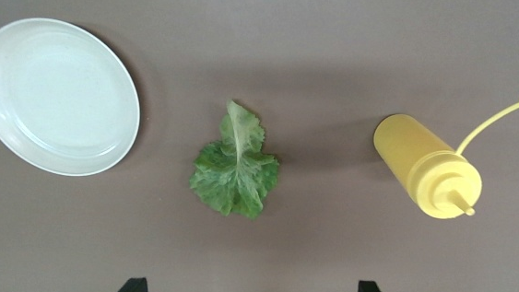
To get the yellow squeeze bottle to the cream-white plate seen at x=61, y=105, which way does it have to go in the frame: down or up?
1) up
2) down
1)
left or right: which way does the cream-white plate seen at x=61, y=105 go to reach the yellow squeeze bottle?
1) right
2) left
1)
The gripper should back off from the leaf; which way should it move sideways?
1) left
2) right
2)
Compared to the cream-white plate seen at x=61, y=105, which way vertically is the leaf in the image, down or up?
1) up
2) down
2)
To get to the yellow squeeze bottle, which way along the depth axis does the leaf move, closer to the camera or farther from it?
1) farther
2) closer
2)
